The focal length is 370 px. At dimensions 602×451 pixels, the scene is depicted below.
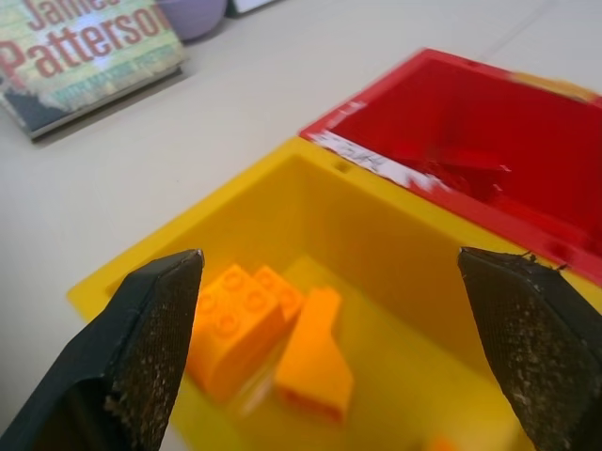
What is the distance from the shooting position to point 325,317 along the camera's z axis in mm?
171

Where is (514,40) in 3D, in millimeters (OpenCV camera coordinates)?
(227, -199, 389)

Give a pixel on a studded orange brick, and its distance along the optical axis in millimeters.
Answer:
(240, 318), 155 millimeters

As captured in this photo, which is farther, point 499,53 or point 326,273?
point 499,53

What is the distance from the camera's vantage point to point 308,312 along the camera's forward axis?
0.566 ft

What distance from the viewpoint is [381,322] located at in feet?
0.629

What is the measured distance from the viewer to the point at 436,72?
0.219m

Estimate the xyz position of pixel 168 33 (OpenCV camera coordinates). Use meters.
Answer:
(-0.132, -0.195, 0.369)

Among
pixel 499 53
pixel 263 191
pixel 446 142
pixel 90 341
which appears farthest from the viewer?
pixel 499 53

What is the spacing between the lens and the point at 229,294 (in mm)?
162

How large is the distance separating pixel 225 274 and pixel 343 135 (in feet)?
0.297

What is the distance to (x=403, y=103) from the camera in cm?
21.7

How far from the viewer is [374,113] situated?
0.201 metres

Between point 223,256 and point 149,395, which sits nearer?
point 149,395

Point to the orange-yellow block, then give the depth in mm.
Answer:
(312, 361), 156 mm

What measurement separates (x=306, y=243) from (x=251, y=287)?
0.057m

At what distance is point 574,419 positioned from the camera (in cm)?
6.1

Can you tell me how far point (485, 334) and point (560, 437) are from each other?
2.6 cm

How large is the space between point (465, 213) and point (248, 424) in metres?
0.125
